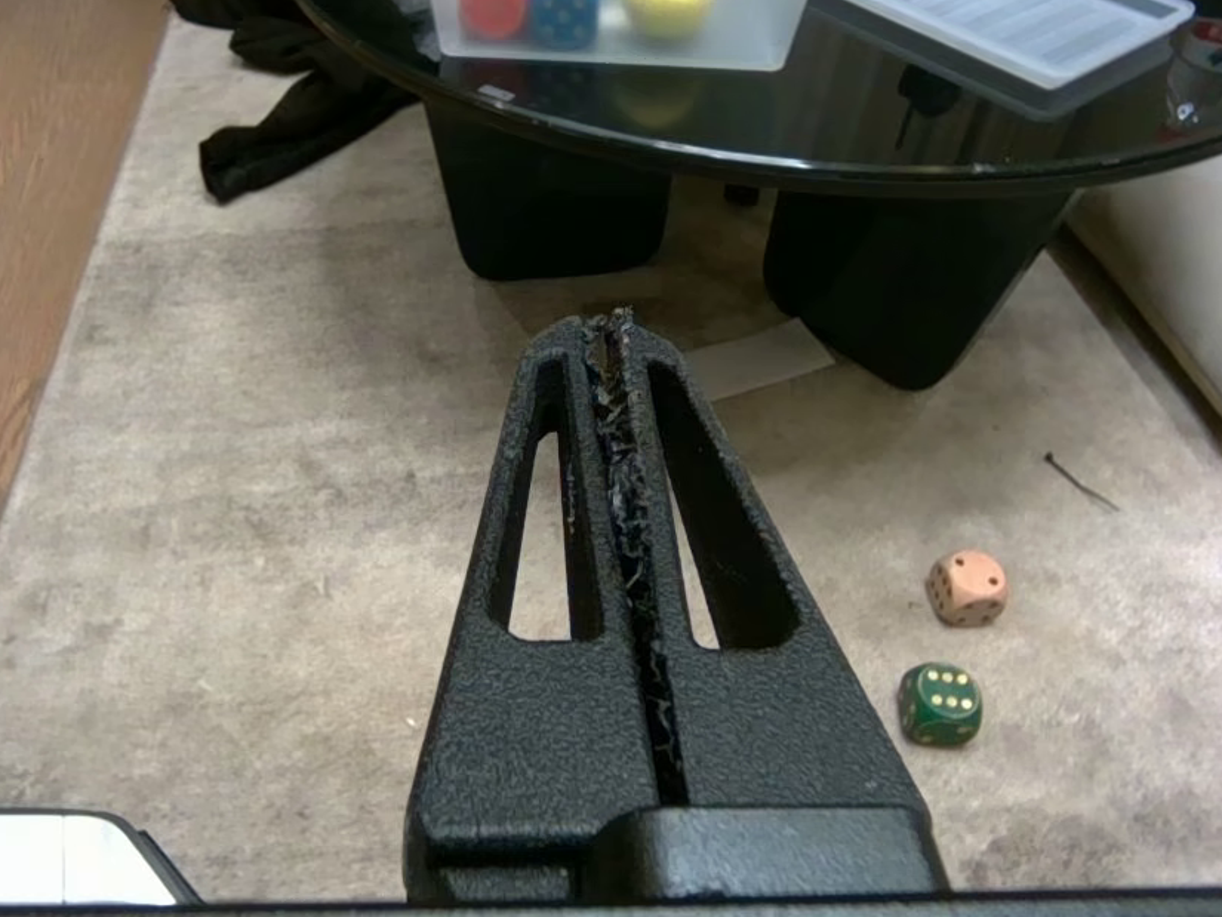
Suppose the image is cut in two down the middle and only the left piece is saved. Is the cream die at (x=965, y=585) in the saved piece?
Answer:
no
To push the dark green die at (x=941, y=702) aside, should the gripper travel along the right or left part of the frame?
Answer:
right
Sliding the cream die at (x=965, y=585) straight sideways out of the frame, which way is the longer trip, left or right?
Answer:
left
